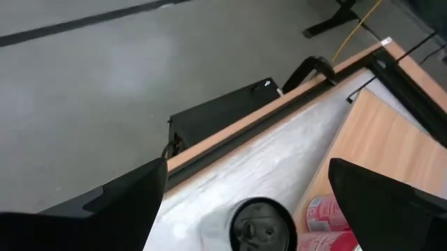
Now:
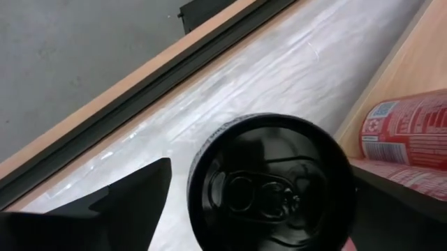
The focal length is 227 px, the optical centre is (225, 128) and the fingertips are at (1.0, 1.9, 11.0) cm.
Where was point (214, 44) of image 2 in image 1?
[208, 157]
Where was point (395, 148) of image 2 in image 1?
[324, 224]
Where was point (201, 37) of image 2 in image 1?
[203, 150]
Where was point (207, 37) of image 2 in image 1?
[205, 152]
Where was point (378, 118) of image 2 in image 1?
[314, 207]
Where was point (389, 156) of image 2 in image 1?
[321, 228]
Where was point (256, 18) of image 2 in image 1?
[238, 141]
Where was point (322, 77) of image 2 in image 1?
[280, 179]
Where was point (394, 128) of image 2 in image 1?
[322, 212]
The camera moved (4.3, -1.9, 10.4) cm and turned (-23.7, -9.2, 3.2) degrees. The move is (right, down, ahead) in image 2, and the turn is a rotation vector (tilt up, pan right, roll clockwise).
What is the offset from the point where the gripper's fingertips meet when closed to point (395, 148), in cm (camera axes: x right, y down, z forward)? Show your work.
Same point in image 1: (324, 224)
Lens distortion: small
Corrected for the turn = (324, 224) rotated by (23.7, 9.2, -3.2) degrees = (364, 122)
Parallax in x = 364 - 395 = -31 px
Pixels from centre = 364 - 225 = 139 px
Depth = (focal length * move right - pixels from centre * move ahead) / parallax = (227 * 4.3 - 139 * 10.4) / (-31) = (976.1 - 1445.6) / (-31) = -469.5 / (-31) = 15.1 cm
Right of the camera = (x - centre x) * depth / focal length = (395 - 225) * 15.1 / 227 = 11.3 cm
Down from the camera = (y - centre y) * depth / focal length = (148 - 128) * 15.1 / 227 = 1.3 cm
From the fingertips = (right, down, depth) - fingertips = (11.3, 1.3, 15.1) - (1.0, 1.9, 11.0) = (10.3, -0.6, 4.1) cm
If I closed now, would that point be between the fingertips? no
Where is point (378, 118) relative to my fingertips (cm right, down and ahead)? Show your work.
Same point in image 1: (314, 207)
Lens distortion: small
Corrected for the turn = (314, 207) rotated by (23.7, 9.2, -3.2) degrees = (355, 106)
Parallax in x = 355 - 378 = -23 px
Pixels from centre = 355 - 225 = 130 px
Depth = (focal length * move right - pixels from centre * move ahead) / parallax = (227 * 4.3 - 130 * 10.4) / (-23) = (976.1 - 1352) / (-23) = -375.9 / (-23) = 16.3 cm
Right of the camera = (x - centre x) * depth / focal length = (378 - 225) * 16.3 / 227 = 11.0 cm
Down from the camera = (y - centre y) * depth / focal length = (118 - 128) * 16.3 / 227 = -0.7 cm
From the fingertips = (right, down, depth) - fingertips = (11.0, -0.7, 16.3) - (1.0, 1.9, 11.0) = (10.0, -2.6, 5.3) cm
If I closed now, would that point be between the fingertips? no
